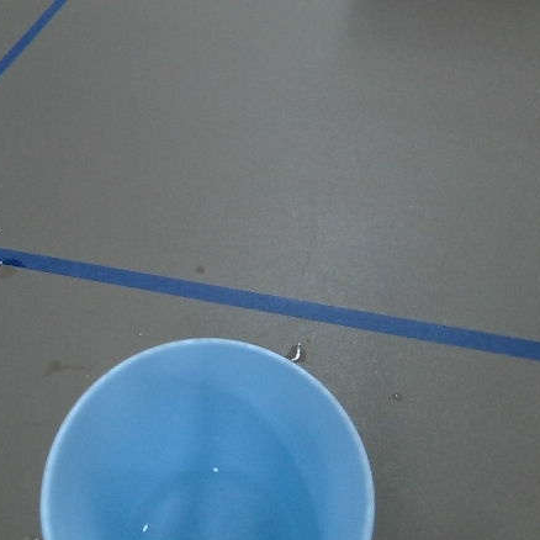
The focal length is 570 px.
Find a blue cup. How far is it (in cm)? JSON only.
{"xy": [208, 469], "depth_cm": 20.2}
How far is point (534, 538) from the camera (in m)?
0.199
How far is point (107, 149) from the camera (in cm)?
34.3
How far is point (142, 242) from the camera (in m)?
0.295
